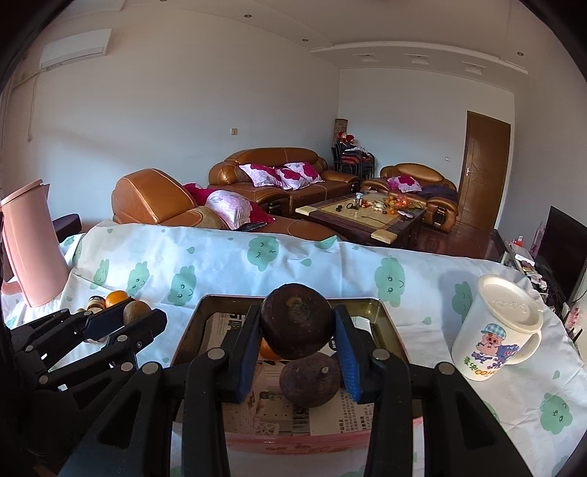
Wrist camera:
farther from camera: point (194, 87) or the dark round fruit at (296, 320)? point (194, 87)
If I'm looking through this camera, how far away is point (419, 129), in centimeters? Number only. 320.4
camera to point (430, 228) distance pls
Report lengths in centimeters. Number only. 282.2
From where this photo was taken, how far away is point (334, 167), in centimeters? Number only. 404.4
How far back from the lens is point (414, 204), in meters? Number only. 2.071
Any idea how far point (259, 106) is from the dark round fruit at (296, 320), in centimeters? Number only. 330.9
